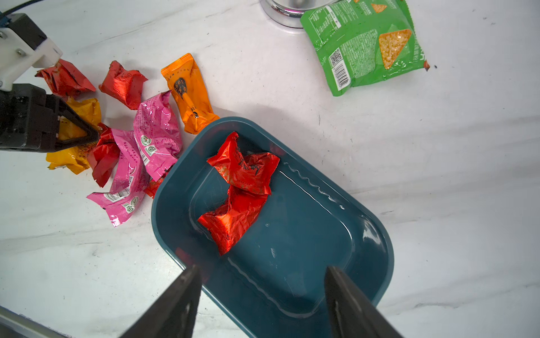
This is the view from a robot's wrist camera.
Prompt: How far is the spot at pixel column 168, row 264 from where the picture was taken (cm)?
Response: 26.5cm.

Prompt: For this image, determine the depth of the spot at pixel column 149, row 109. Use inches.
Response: 10.1in.

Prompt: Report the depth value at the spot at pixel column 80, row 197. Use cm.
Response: 29.2cm.

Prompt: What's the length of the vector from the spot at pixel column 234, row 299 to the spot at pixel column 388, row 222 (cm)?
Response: 20.9cm.

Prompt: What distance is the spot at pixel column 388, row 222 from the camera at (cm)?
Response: 24.5cm.

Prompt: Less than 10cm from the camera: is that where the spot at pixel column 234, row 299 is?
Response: No.

